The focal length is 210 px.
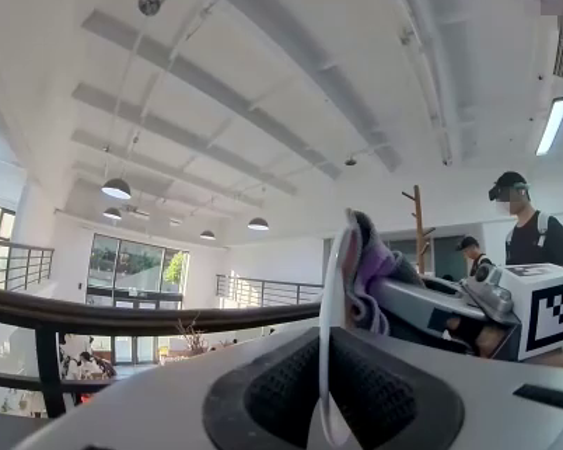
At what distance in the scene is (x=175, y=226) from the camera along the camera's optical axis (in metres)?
7.069

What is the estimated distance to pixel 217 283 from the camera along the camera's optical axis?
24.922 ft

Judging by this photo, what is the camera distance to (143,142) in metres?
4.430

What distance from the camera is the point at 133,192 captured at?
244.67 inches

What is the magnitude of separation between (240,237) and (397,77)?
19.972 feet

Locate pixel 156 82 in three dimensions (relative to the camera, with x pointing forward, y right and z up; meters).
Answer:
(2.911, -2.110, 2.256)

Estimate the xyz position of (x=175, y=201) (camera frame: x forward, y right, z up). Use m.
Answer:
(6.714, -3.424, 0.753)

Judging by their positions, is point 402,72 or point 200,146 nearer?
point 402,72

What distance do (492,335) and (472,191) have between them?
14.708ft

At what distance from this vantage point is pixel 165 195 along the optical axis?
6.455 metres

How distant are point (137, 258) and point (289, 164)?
5820 mm

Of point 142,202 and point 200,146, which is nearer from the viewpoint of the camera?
point 200,146

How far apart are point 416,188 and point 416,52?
177.3 centimetres

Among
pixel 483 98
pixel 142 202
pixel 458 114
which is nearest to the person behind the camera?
pixel 483 98

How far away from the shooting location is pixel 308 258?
5529 mm

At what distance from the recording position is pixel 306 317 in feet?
3.509

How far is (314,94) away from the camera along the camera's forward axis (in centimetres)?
292.3

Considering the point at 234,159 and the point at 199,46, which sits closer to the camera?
the point at 199,46

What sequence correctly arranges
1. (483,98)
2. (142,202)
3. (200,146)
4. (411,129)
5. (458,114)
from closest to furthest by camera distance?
(483,98), (458,114), (411,129), (200,146), (142,202)

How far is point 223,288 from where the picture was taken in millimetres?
7316

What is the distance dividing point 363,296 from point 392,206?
4.636 meters

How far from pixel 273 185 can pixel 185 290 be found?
15.540ft

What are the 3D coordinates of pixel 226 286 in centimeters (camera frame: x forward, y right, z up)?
(714.8, -191.1, -207.8)
